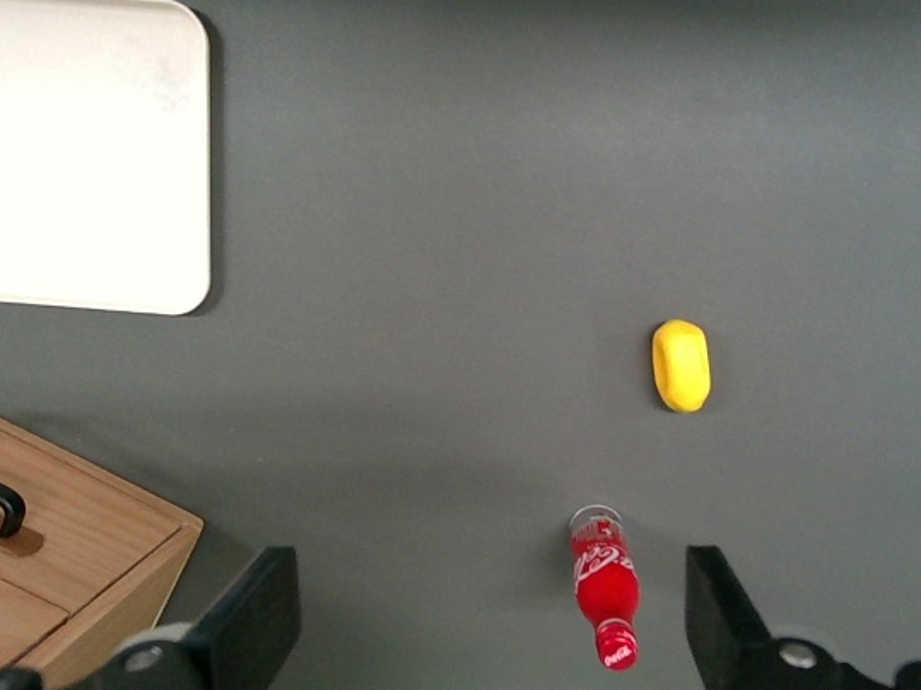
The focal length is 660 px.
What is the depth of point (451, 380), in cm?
61.1
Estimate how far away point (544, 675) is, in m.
0.667
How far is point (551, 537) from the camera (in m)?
0.639
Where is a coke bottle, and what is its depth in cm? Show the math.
Pixel: (602, 590)
Opposite edges: (574, 591), (639, 585)
Size in pixels = √((639 − 574)² + (591 − 585)²) = 65 px
Actual size ≈ 5.1 cm
Distance from the camera = focal length × actual size / size in pixels = 660 × 5.1 / 65 = 51.8 cm
